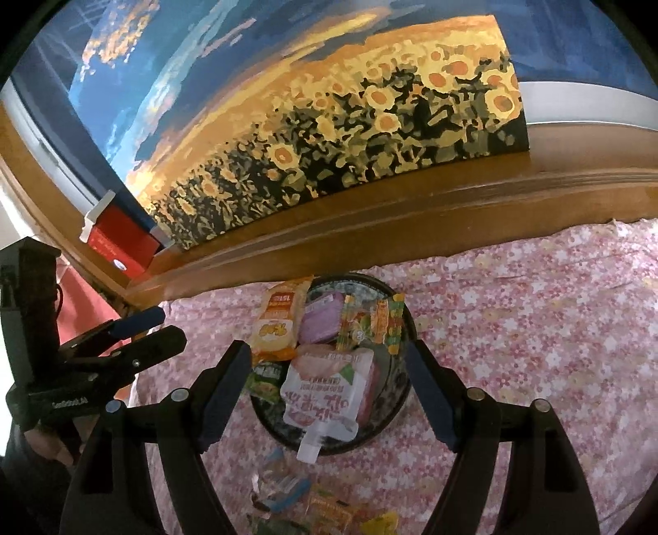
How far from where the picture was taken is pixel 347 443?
0.161 m

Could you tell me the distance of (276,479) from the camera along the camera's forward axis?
0.513 ft

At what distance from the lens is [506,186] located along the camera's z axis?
0.148m

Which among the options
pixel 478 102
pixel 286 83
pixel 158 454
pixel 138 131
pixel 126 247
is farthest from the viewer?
pixel 126 247

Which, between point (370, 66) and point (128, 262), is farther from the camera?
point (128, 262)

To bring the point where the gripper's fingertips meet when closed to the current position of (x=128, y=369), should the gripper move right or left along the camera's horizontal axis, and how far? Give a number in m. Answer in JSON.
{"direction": "left", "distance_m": 0.116}

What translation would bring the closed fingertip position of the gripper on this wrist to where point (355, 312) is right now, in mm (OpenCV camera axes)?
(22, -4, 89)

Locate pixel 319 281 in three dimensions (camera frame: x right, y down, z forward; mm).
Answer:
(-11, 6, 268)

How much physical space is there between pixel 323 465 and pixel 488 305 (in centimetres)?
18.8

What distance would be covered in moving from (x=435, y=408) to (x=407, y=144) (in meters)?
0.191

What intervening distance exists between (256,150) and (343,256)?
0.445ft

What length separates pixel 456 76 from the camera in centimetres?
12.4

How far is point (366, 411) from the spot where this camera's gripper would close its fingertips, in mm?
83

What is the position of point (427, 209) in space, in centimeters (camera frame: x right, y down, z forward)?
(7.6, -5.2, 18.2)

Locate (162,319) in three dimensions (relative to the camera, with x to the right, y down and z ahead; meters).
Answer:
(-0.162, 0.042, 0.204)

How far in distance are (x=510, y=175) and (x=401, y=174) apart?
3.84 inches

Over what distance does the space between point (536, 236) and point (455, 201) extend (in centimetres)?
8.5

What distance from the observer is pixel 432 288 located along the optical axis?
204 millimetres

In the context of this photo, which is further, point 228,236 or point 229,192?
point 228,236

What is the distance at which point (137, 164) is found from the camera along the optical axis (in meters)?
0.252

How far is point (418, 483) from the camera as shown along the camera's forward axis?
127mm

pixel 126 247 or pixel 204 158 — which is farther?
pixel 126 247

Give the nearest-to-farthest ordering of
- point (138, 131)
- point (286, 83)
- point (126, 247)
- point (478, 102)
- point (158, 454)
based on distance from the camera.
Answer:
point (478, 102) → point (286, 83) → point (138, 131) → point (158, 454) → point (126, 247)

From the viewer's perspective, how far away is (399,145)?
0.606 ft

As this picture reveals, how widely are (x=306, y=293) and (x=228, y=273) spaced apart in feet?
0.422

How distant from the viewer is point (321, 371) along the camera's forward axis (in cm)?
19.1

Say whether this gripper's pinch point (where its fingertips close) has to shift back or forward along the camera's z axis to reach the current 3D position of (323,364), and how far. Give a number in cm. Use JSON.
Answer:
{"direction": "forward", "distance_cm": 6.4}
